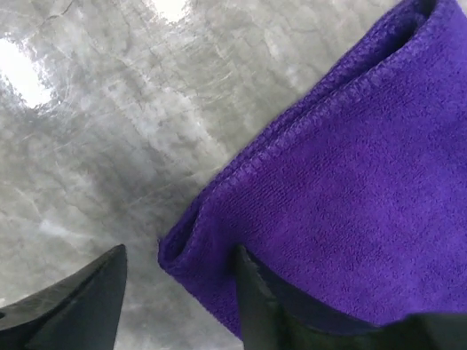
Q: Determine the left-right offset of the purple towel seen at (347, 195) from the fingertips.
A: About 2.7 in to the right.
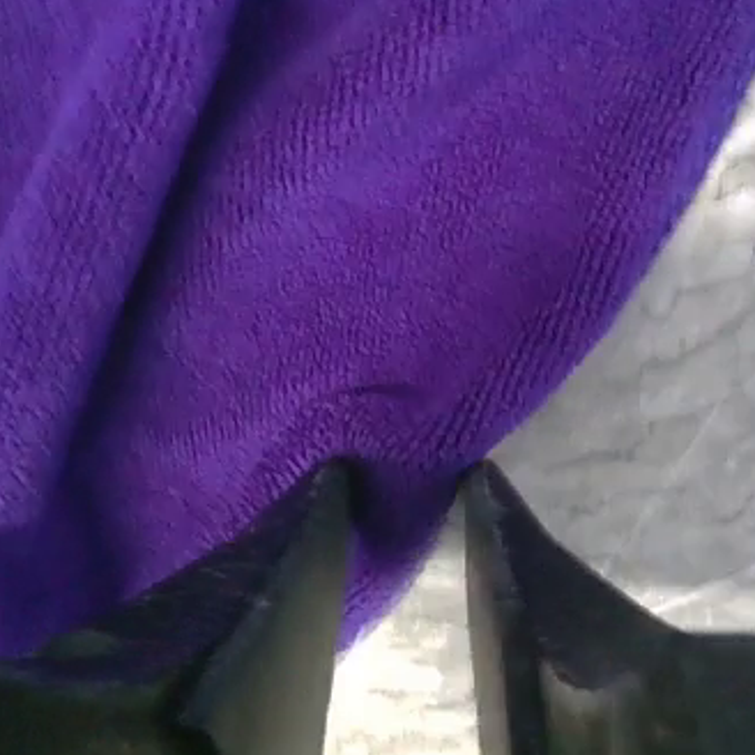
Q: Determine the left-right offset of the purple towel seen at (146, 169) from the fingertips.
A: About 1.4 in to the left.
